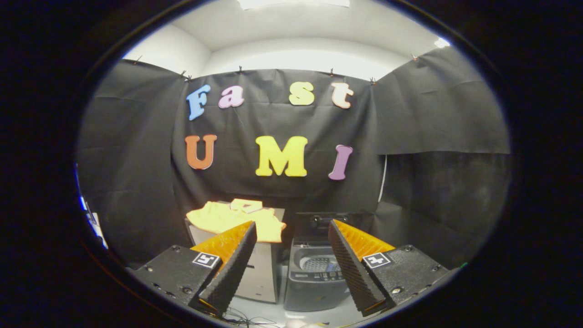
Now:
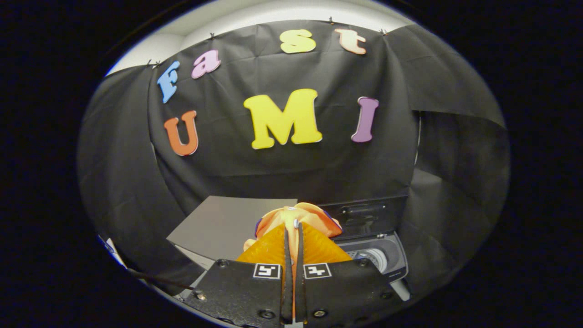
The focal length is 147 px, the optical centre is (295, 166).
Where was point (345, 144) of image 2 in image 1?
[324, 180]
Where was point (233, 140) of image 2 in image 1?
[242, 165]
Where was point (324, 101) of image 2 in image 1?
[311, 147]
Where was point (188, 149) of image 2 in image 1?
[201, 165]
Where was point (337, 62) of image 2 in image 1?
[326, 115]
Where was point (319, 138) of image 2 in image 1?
[305, 174]
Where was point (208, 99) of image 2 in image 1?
[229, 129]
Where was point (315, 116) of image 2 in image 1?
[303, 158]
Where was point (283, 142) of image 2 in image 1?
[279, 173]
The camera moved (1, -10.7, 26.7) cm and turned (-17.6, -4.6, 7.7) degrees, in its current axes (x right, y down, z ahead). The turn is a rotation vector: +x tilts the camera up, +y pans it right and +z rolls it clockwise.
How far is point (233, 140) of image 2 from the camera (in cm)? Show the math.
Same point in image 1: (242, 165)
Lens distortion: too large to triangulate
Depth by eye ~ 73.6 cm
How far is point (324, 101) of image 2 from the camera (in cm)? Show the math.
Same point in image 1: (311, 147)
Lens distortion: too large to triangulate
Depth by eye ~ 64.5 cm
